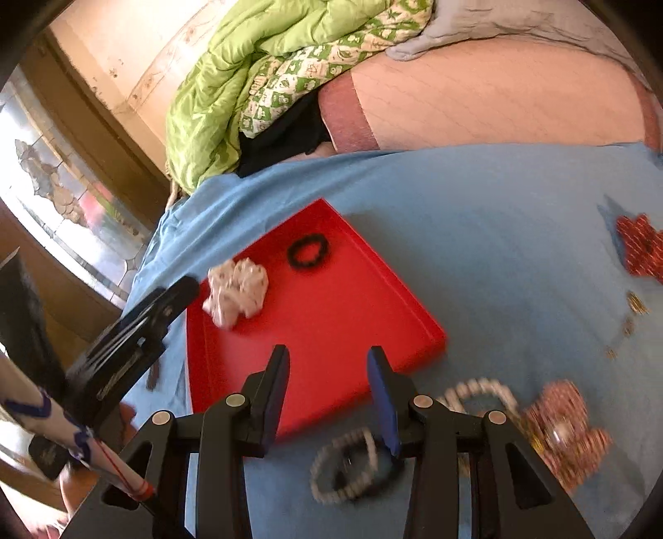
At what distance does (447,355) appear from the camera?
18.2 centimetres

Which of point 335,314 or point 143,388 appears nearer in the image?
point 335,314

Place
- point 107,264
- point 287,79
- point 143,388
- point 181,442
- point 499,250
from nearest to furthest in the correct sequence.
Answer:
1. point 181,442
2. point 499,250
3. point 143,388
4. point 287,79
5. point 107,264

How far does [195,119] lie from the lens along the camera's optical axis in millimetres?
454

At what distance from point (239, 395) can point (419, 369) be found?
0.150m

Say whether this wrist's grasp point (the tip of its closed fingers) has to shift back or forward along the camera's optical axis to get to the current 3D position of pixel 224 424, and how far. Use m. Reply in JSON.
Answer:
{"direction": "back", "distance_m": 0.066}

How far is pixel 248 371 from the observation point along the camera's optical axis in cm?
25.2

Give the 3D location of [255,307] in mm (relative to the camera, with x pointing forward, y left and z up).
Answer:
(285, 82, -24)

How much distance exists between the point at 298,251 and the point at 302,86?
1.104ft

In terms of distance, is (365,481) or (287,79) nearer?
(365,481)

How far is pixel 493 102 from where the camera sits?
26.6cm

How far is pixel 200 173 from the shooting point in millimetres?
532

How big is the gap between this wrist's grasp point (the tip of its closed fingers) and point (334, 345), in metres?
0.102

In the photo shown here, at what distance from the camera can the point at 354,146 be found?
0.436m

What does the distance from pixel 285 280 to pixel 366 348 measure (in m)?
0.138

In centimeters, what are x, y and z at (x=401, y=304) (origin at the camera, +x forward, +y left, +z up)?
(22.4, -6.8, -1.6)

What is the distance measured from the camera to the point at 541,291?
0.165 metres

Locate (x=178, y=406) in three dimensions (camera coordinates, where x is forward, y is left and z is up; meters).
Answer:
(0.261, 0.191, -0.155)

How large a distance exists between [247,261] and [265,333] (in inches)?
4.06

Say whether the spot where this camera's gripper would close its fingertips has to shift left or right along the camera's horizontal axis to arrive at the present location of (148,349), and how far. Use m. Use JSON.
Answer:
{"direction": "left", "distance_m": 0.094}

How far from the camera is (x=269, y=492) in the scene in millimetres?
166

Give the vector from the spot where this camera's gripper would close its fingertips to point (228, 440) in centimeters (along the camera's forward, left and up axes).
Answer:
(-7.1, 2.9, -0.6)

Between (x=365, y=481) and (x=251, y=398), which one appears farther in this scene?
(x=365, y=481)

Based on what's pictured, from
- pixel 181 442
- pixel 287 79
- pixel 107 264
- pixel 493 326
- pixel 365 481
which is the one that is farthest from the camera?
pixel 107 264

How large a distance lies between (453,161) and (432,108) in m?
0.111

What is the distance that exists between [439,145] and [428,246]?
255mm

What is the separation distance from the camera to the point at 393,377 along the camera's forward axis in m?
0.092
